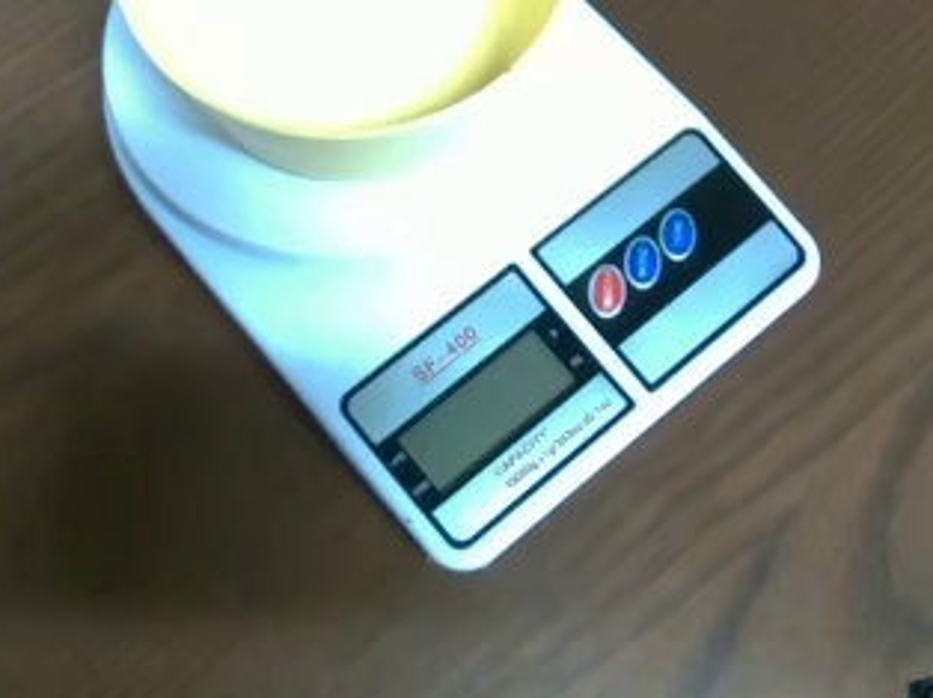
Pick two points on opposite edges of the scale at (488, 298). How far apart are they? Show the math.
Physical size ≈ 15.1 cm
Opposite edges: (246, 333), (608, 24)
Size in the image = √((608 - 246)² + (333 - 24)²) = 476 px
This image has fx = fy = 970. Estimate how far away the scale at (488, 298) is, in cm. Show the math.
Distance from the camera = focal length · physical size / size in the image = 970 · 15.1 / 476 = 30.8 cm
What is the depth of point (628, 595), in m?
0.281
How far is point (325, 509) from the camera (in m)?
0.289
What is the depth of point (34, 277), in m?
0.309
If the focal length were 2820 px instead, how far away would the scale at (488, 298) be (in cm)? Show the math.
Distance from the camera = focal length · physical size / size in the image = 2820 · 15.1 / 476 = 89.5 cm
